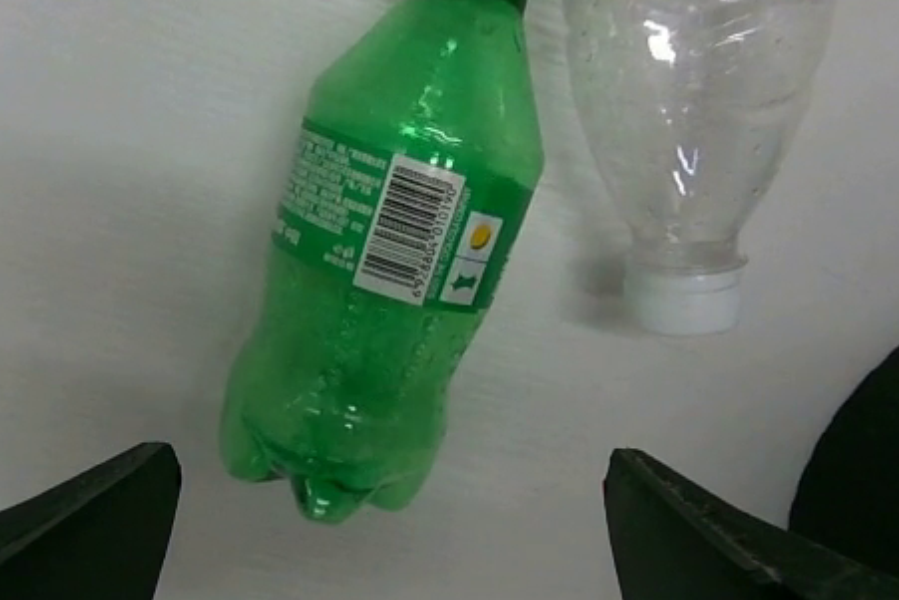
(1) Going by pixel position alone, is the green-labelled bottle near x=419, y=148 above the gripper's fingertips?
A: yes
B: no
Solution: A: yes
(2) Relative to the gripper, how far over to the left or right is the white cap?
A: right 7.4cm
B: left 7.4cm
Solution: A: right 7.4cm
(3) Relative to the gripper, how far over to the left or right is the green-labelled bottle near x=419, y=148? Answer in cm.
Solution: Right 0.6cm.
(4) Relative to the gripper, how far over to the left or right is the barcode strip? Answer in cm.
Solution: Right 0.6cm.
